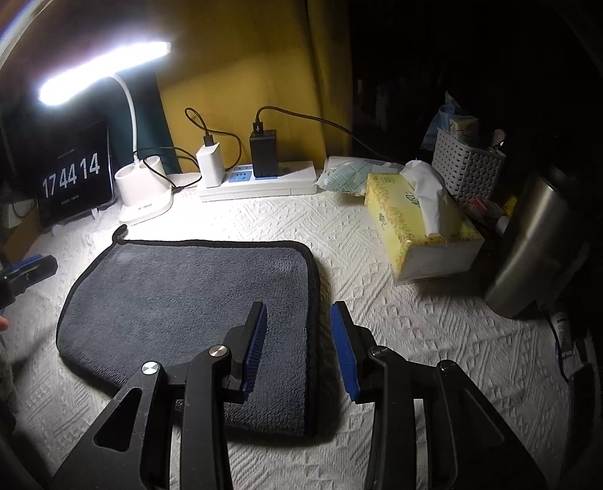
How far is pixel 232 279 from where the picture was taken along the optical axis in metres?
0.226

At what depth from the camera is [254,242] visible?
0.266 m

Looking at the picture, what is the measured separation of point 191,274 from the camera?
233 mm

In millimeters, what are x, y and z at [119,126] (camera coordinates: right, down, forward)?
(-352, -235, 307)

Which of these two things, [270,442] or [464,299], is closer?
[270,442]

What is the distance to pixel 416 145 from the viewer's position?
361mm

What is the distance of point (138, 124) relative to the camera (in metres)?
0.317

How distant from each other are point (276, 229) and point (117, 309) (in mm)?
220

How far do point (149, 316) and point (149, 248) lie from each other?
113 mm

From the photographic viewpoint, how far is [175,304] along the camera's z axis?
0.202m

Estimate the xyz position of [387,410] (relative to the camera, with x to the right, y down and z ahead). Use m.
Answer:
(0.025, 0.046, 0.050)

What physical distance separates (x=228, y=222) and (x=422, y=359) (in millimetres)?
282

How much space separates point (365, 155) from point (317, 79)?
0.173 meters

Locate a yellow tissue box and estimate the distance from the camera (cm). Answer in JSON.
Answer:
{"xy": [418, 222], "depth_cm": 18.4}

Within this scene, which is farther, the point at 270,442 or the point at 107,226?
the point at 107,226

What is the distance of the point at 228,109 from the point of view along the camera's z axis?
1.018 feet

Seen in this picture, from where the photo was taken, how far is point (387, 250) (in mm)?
223

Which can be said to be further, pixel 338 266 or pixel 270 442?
pixel 338 266

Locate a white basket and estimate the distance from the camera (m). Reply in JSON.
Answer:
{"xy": [467, 165], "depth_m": 0.255}

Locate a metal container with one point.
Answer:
(536, 240)
